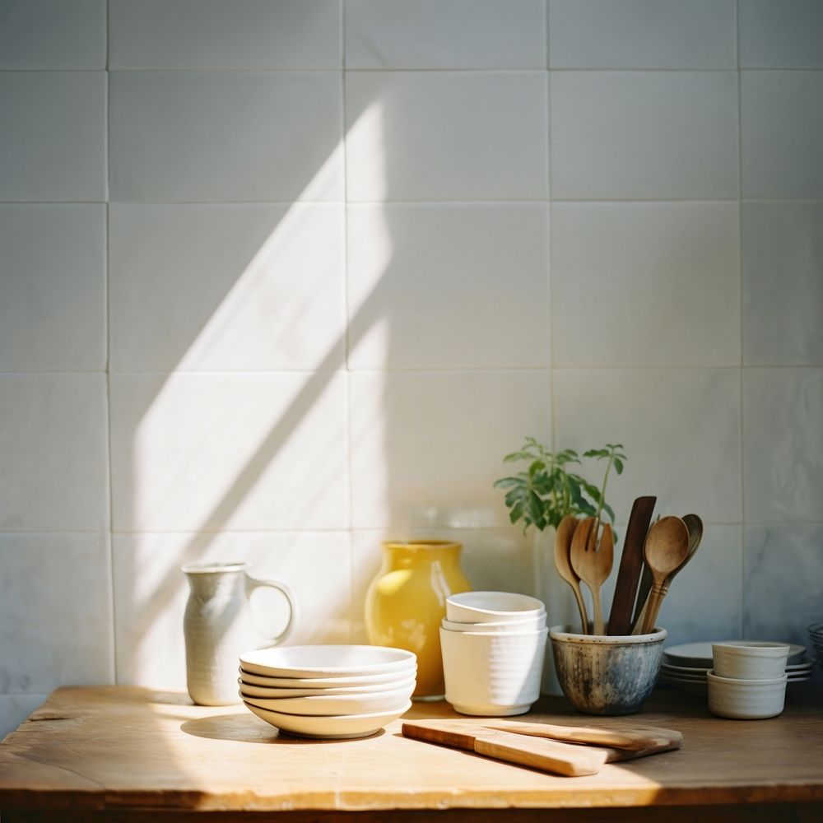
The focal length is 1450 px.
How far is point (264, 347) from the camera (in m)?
1.738
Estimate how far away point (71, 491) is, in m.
1.728
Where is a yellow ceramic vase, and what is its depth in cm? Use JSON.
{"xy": [415, 604], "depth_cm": 162.6}
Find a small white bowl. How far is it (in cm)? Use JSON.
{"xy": [331, 690], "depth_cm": 144.6}
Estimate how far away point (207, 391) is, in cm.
173.6
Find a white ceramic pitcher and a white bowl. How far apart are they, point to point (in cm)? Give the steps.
White ceramic pitcher: at (223, 628), depth ≈ 161.4 cm
White bowl: at (326, 660), depth ≈ 158.2 cm
Offset across the image ≈ 12.0 cm
Depth offset = 161.4 − 158.2 = 3.2 cm
Straight-line distance = √(offset across the image² + depth offset²) = √(12.0² + 3.2²) = 12.4 cm
